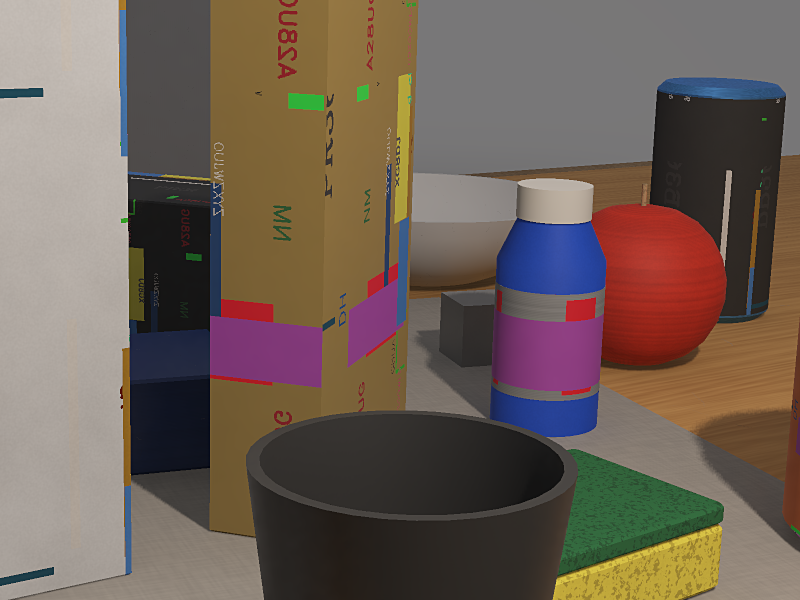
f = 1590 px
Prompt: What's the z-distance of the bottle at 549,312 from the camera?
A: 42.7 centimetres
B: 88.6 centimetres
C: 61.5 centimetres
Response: C

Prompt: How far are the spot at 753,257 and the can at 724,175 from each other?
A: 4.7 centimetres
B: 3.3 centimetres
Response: A

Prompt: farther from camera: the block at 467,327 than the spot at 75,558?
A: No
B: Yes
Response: B

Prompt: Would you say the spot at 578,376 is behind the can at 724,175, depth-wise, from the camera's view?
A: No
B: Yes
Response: A

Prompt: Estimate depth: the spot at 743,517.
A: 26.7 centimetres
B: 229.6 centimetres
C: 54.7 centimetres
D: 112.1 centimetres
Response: C

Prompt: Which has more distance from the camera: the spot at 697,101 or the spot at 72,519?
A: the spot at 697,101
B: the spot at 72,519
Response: A

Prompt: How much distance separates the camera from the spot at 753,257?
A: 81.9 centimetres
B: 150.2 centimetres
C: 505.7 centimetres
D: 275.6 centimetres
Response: A

